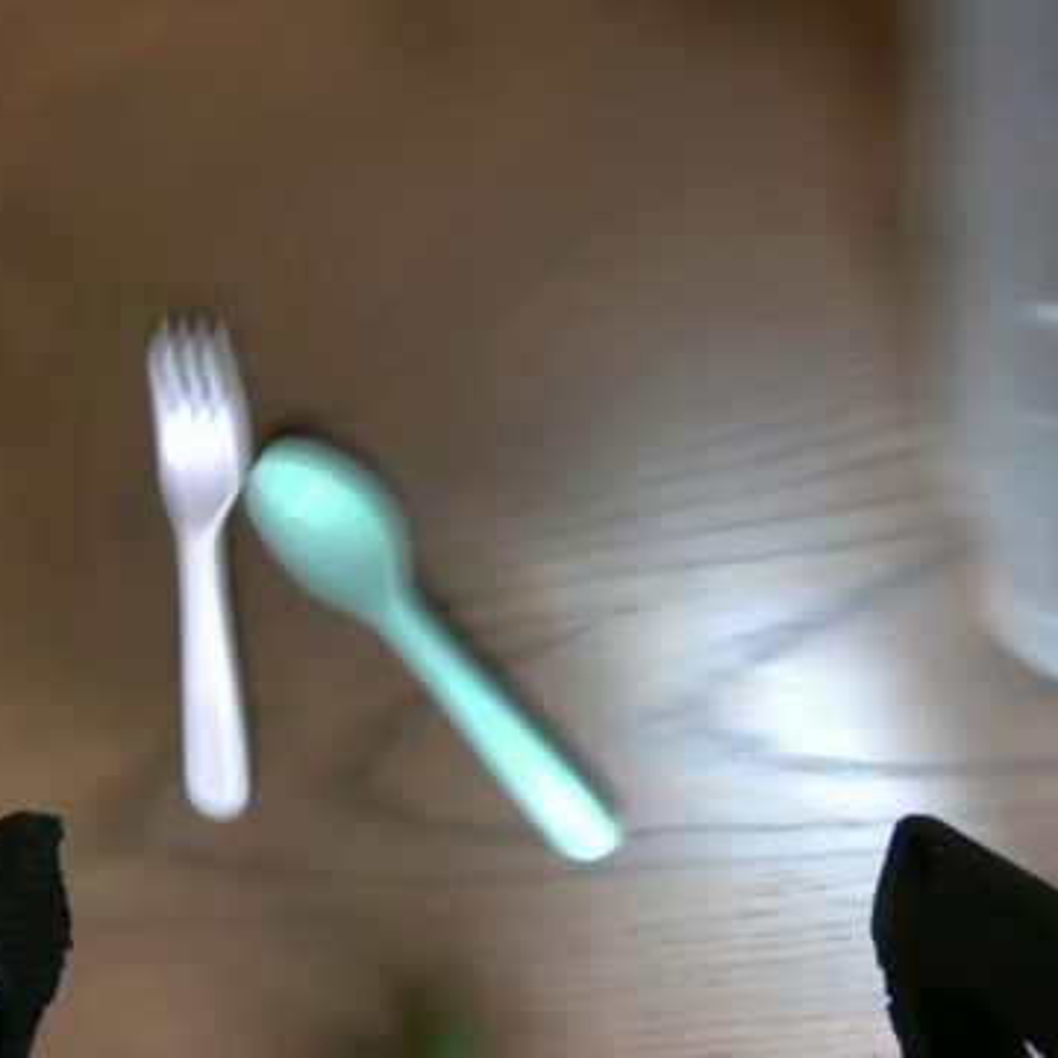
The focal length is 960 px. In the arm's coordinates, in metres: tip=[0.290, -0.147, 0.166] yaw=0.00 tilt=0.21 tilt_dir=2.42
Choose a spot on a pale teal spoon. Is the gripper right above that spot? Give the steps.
Pale teal spoon: at (321, 509)
Going straight down, the gripper lands at: (559, 453)
Offset right in the picture ~ -0.068 m
Offset up in the picture ~ -0.019 m
Picture right, in the arm's axes = (cos(yaw), sin(yaw)) = (cos(0.00), sin(0.00)) = (1.000, 0.000)
Picture up, in the arm's axes = (-sin(yaw), cos(yaw)) = (0.000, 1.000)
Move = offset right * picture right + offset up * picture up = -0.068 * (1.000, 0.000) + (-0.019) * (0.000, 1.000) = (-0.068, -0.019) m
Goal = tip + move = (0.290, -0.147) + (-0.068, -0.019) = (0.222, -0.166) m
Distance to move = sqrt((-0.068)**2 + (-0.019)**2) = 0.071 m
Lined up (within 0.02 m)? 0.071 >= 0.02, so no
